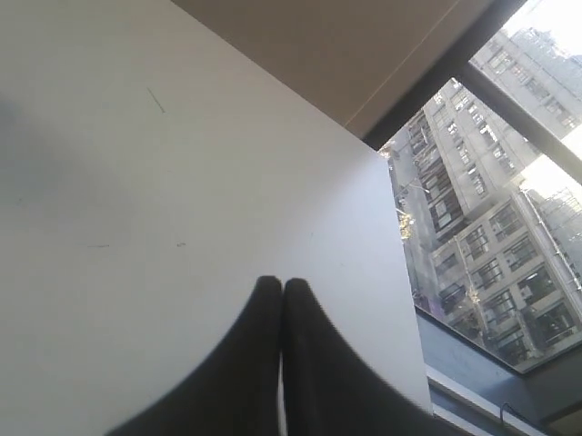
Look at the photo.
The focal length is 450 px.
* **foreground pick, point x=333, y=175 vs point x=136, y=350:** point x=136, y=350
* **closer to viewer point x=504, y=267 vs point x=410, y=341:** point x=410, y=341
* **depth gap point x=358, y=222 vs point x=114, y=142:** 0.144 meters
* **point x=320, y=40 z distance from camera:** 0.954 meters
